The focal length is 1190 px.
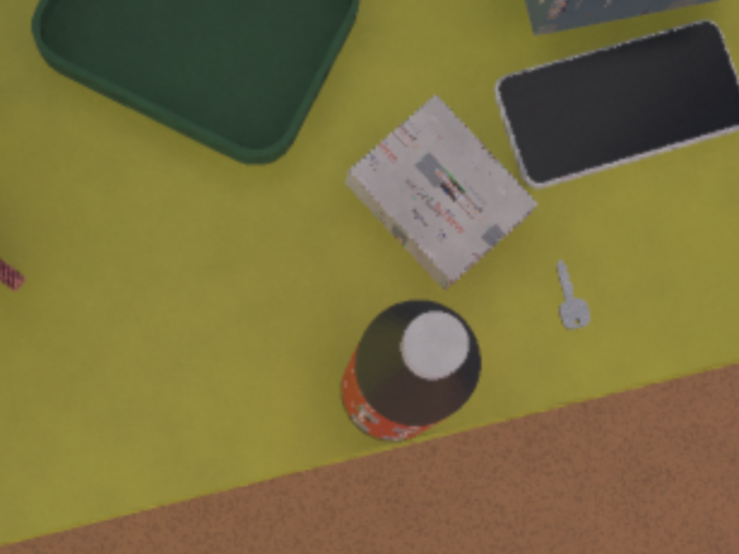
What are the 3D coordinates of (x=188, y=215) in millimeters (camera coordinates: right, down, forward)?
(-113, -38, 748)

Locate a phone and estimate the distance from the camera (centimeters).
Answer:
(622, 104), 78.0 centimeters

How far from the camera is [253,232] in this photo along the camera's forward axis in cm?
74.9

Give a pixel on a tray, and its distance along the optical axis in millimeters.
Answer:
(196, 15), 772 millimeters

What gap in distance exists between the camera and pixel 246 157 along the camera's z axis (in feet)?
2.440

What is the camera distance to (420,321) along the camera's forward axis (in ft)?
1.800

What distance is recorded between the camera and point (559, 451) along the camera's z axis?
60.48 inches

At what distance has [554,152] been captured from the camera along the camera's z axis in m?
0.769

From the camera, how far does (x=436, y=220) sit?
2.401 feet

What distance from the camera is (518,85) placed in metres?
0.776

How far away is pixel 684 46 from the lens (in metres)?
0.792
